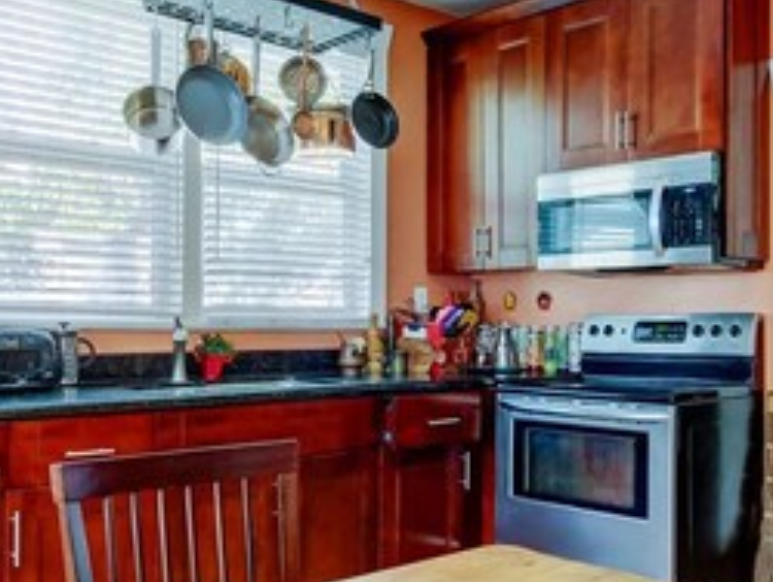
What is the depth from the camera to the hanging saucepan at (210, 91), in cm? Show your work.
Edge pixels: (210, 38), (210, 145)
Real size across the view ~ 30.7 cm
Apparent size = 145 - 38 = 107 px
Focal length ~ 940 px
Depth = focal length * real size / apparent size = 940 * 30.7 / 107 = 269.7 cm
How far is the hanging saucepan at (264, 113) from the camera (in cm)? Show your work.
Edge pixels: (253, 41), (289, 162)
Real size across the view ~ 36.7 cm
Apparent size = sqrt((289 - 253)**2 + (162 - 41)**2) = 126 px
Depth = focal length * real size / apparent size = 940 * 36.7 / 126 = 273.8 cm
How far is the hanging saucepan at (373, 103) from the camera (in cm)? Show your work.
Edge pixels: (369, 45), (399, 137)
Real size across the view ~ 31.1 cm
Apparent size = sqrt((399 - 369)**2 + (137 - 45)**2) = 97 px
Depth = focal length * real size / apparent size = 940 * 31.1 / 97 = 301.4 cm
